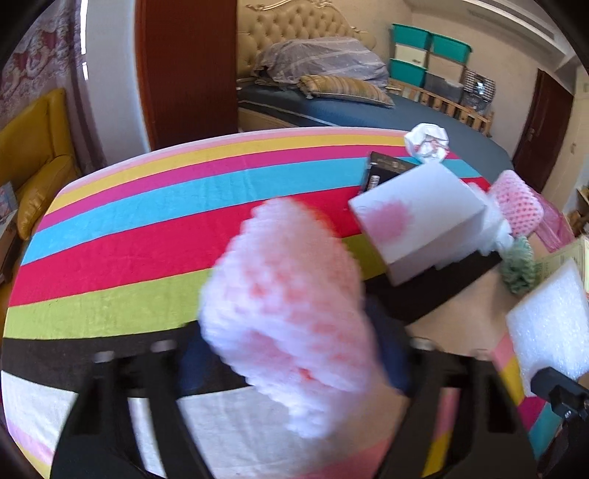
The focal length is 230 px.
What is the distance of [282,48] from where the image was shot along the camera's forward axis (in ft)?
3.717

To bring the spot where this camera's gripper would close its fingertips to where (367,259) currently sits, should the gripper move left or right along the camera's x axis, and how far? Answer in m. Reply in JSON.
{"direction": "right", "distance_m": 0.059}

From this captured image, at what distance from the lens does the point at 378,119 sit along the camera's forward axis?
92.2cm

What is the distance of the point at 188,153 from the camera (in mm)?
295

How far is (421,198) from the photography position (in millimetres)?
148

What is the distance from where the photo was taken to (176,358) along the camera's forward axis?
7.0 cm

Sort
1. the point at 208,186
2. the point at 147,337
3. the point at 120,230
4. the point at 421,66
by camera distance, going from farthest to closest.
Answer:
the point at 421,66, the point at 208,186, the point at 120,230, the point at 147,337

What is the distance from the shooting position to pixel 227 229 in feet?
0.631

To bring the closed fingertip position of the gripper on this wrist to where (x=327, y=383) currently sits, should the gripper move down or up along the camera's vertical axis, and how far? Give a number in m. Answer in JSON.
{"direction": "down", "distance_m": 0.021}

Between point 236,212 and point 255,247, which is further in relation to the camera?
point 236,212

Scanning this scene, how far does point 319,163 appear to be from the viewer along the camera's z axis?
27.9 centimetres

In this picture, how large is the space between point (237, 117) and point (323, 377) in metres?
0.701

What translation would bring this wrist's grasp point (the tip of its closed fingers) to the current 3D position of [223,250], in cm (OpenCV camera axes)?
(-5.7, -2.9, 4.6)

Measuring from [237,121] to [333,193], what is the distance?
0.533 meters

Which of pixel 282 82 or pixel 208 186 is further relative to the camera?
pixel 282 82

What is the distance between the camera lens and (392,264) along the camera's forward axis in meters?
0.139

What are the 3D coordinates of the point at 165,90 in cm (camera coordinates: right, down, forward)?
(-32.2, -38.2, 40.5)

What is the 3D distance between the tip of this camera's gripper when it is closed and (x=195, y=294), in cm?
7.2

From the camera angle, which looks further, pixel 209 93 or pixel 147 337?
pixel 209 93

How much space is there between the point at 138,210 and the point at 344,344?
24.2cm

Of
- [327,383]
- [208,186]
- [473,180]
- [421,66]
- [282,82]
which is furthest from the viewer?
[421,66]

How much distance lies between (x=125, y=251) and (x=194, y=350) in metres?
0.151

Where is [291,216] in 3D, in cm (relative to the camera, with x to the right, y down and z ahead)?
(-0.2, -1.3, 10.8)

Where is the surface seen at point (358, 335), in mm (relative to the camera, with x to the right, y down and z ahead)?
(25, 36, 82)

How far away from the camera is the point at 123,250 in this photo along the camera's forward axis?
0.169m

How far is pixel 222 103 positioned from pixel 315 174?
47.7 centimetres
